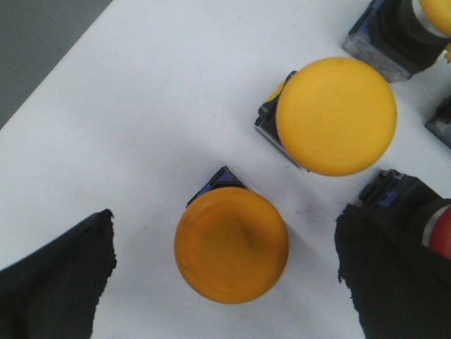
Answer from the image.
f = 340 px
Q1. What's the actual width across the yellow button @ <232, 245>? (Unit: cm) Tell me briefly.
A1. 3.8 centimetres, roughly.

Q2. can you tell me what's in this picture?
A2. a close-up of a white surface with several small black parts topped with round orange-yellow caps, a bit of a red one at the right edge, and two dark gripper fingers at the bottom.

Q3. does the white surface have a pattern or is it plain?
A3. plain, no pattern

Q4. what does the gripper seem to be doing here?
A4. it looks like it's reaching for one of the small round-capped parts on the white surface.

